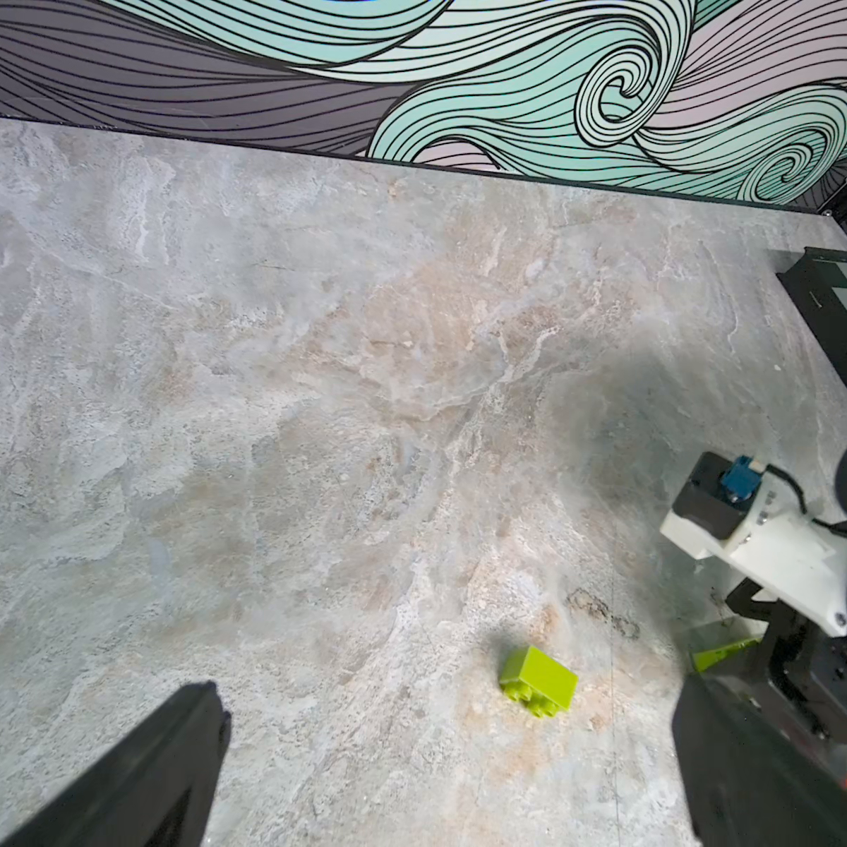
- the small lime brick at column 538, row 683 depth along approach from the gripper tips: 11 cm
- the small lime brick at column 538, row 683 side relative to gripper (left/right): right
